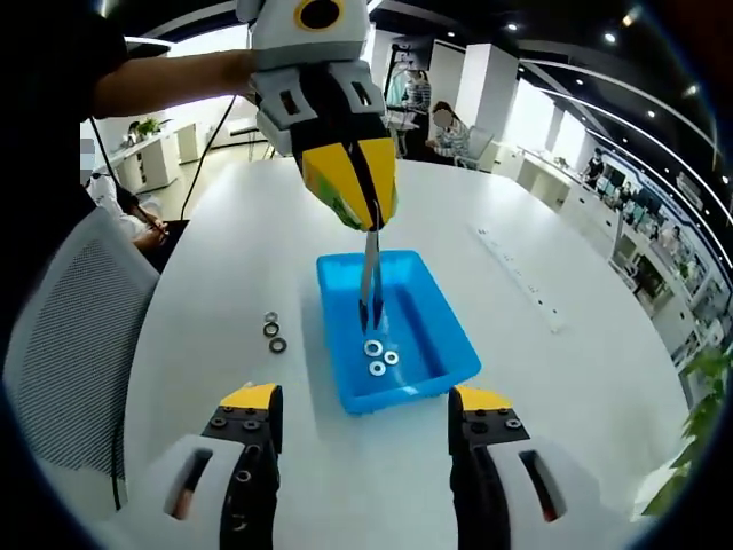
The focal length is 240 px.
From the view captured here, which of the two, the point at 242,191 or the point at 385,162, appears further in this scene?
the point at 242,191

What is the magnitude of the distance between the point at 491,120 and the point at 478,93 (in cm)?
55.7

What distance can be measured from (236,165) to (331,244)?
1.803 ft

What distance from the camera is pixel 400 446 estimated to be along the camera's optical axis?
0.572 feet

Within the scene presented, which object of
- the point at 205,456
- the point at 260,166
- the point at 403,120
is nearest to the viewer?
the point at 205,456

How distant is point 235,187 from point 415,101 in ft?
6.07

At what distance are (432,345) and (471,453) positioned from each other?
0.567ft

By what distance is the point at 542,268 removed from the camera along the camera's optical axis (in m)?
0.41

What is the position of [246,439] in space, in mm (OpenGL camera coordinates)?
(-56, -74, -84)

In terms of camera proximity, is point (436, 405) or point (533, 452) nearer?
point (533, 452)

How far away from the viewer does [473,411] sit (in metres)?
0.11

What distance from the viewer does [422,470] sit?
0.16 meters

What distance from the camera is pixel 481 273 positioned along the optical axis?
368 millimetres

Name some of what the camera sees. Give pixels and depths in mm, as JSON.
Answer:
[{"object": "container", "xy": [430, 332], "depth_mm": 257}, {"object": "table washers", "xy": [274, 330], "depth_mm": 246}, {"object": "tweezers", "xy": [368, 281], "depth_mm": 139}]

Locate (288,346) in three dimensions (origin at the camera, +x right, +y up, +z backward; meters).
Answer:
(-0.083, -0.069, -0.235)

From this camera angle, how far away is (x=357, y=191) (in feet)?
0.36

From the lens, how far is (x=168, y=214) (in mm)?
1686

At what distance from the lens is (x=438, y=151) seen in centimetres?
196.7
